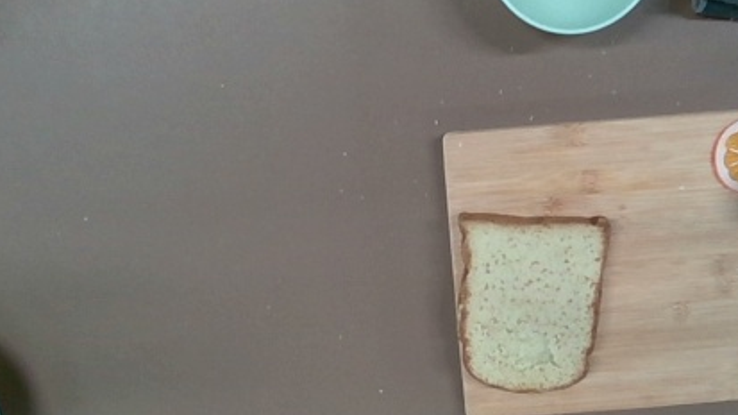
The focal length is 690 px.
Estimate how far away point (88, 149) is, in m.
0.545
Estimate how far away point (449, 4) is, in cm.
52.0
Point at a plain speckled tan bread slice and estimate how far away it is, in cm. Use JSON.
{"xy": [533, 299], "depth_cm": 55.5}
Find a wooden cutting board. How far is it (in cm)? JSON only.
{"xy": [663, 172], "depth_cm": 53.2}
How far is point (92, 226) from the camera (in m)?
0.559
